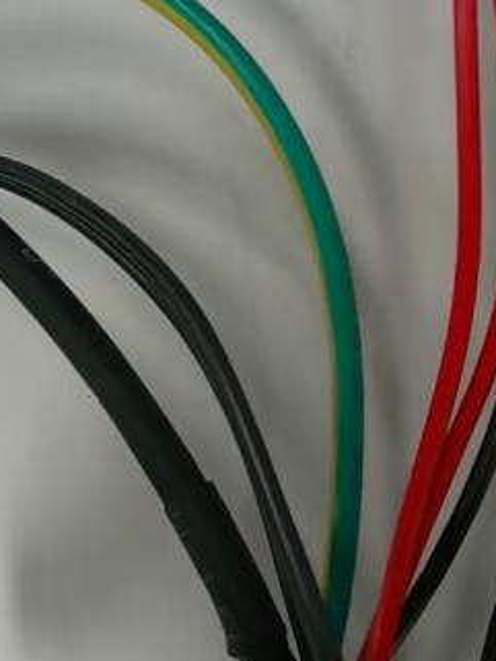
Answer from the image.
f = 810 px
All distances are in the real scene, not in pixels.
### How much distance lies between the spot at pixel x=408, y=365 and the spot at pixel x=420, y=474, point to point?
Roughly 0.5 inches.

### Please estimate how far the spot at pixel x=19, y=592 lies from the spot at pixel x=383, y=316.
Around 2.5 inches.

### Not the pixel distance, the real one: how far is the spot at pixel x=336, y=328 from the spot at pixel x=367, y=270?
Close to 0.4 inches.

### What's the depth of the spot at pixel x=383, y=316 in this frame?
Looks like 3.6 inches.

